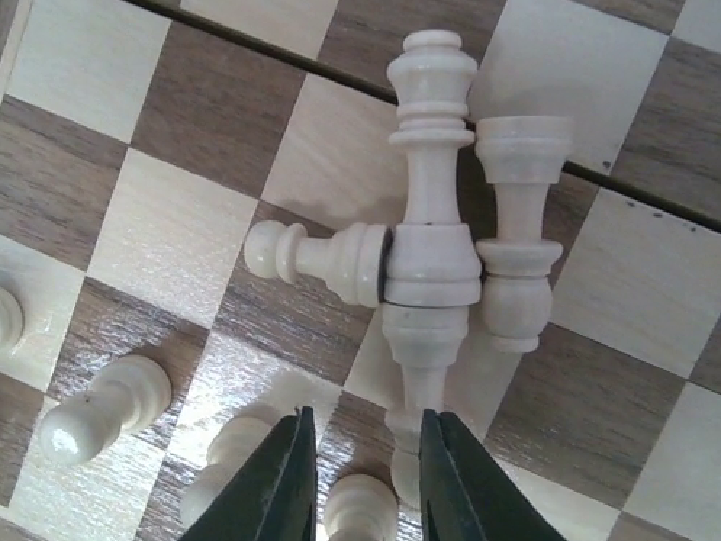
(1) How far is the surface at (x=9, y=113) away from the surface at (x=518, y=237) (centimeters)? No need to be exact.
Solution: 11
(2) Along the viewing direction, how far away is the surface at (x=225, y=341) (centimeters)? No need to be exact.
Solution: 12
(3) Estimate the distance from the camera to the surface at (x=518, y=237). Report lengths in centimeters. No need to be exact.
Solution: 10
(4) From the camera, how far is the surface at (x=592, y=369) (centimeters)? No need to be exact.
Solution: 11
